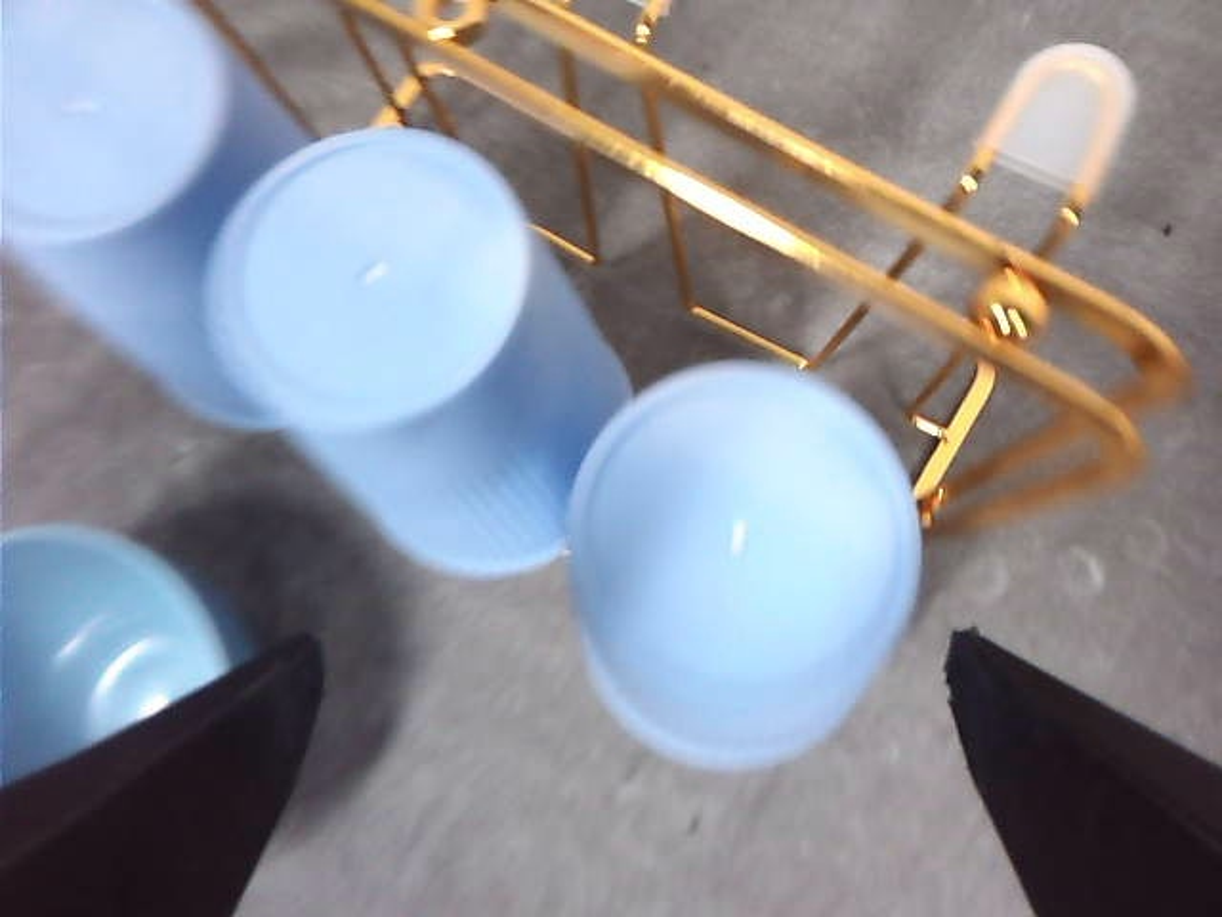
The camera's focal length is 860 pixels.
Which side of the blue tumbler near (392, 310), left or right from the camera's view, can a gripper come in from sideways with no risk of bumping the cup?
left
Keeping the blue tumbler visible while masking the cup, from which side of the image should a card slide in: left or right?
right
